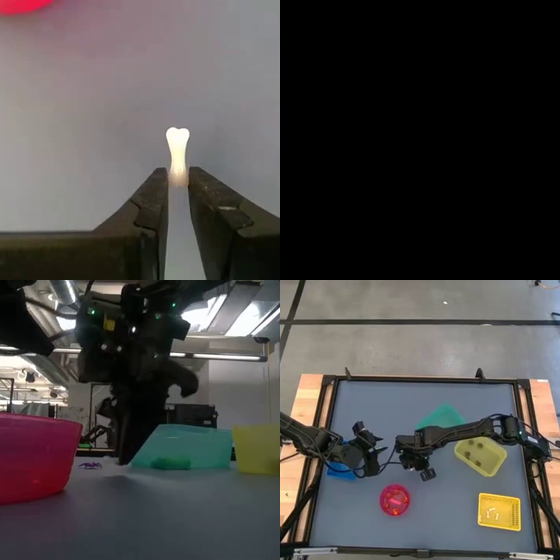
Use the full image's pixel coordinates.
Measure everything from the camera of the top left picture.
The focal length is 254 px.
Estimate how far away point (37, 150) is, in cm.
13.3
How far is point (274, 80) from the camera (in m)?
0.115
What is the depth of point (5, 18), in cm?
13.2
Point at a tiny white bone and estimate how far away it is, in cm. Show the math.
Pixel: (177, 148)
Endpoints: (177, 128), (177, 186)
Size in the image = 186 - 128 = 58 px
Physical size ≈ 2.6 cm
Depth = focal length * physical size / size in the image = 254 * 2.6 / 58 = 11.4 cm
